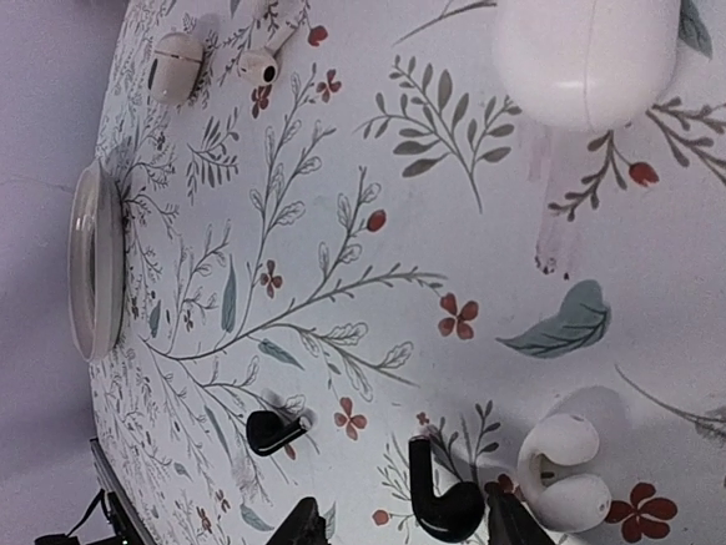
What is the full left/right, up/down, forward/back move of the jaws toward the white oval case seen at x=586, y=56?
[A] 3.3 centimeters to the right / 9.9 centimeters down / 1.5 centimeters forward [B] 3.3 centimeters to the left / 9.9 centimeters up / 1.5 centimeters forward [C] 3.3 centimeters to the left / 9.9 centimeters down / 1.5 centimeters forward [D] 3.3 centimeters to the right / 9.9 centimeters up / 1.5 centimeters forward

D

Estimate how far the white clip-shaped earbud seen at x=573, y=503 sits to the left or right of the gripper tips.
[A] 3.6 centimeters to the right [B] 3.6 centimeters to the left

A

How far is the white clip-shaped earbud seen at x=573, y=503 from where the picture was taken?
[A] 8.0 centimeters [B] 3.8 centimeters [C] 0.8 centimeters [D] 1.8 centimeters

A

